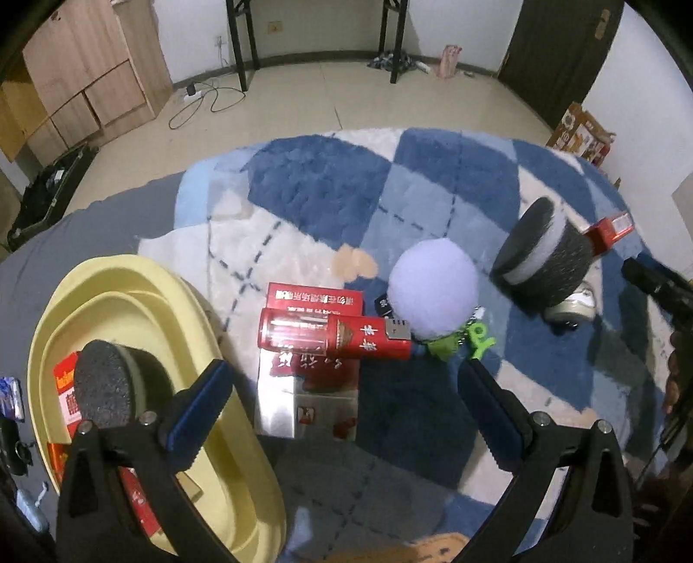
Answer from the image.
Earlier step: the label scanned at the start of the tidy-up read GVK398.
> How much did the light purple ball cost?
Can't tell from a photo.
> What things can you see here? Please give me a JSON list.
["yellow basin", "dark grey round sponge-like objects", "light purple ball", "red tube with a clear section", "red and silver packet", "small green objects", "small red box", "checked blue and white quilt", "black gripper fingers", "wooden cabinet", "dark door", "cable on the floor"]
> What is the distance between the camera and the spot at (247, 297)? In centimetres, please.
17.2 centimeters
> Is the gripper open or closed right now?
It's open.
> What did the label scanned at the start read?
GVK398
